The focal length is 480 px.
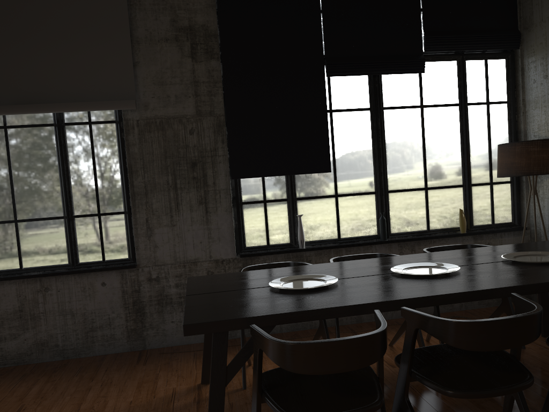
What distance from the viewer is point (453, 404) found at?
3627mm

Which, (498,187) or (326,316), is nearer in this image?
(326,316)

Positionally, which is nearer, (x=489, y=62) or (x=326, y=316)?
(x=326, y=316)

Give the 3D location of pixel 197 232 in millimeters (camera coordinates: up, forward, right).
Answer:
(-124, 5520, -900)

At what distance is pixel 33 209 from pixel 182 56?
2397 mm

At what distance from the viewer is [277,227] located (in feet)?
19.0

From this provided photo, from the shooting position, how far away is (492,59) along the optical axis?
6111 mm

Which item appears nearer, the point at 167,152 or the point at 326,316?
the point at 326,316

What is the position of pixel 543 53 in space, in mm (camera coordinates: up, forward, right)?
(2014, 5721, 3237)

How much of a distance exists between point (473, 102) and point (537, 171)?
1.41 meters

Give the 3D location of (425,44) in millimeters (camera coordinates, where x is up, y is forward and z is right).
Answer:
(2166, 5833, 1853)

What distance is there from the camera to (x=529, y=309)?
2.73 metres

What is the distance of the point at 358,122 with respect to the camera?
587 centimetres

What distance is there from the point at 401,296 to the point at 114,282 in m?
3.55

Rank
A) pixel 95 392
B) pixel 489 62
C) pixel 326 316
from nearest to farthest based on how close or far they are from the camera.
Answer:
pixel 326 316
pixel 95 392
pixel 489 62

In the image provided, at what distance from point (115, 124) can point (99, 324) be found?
2.28m

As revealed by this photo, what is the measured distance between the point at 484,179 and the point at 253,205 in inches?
120

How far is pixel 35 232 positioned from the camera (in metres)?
5.33

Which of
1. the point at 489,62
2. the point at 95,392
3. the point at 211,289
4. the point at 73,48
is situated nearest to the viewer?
the point at 211,289

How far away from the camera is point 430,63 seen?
5.98 metres

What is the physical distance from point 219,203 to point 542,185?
4012mm

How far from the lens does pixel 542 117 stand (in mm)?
5817

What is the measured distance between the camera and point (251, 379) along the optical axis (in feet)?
14.4
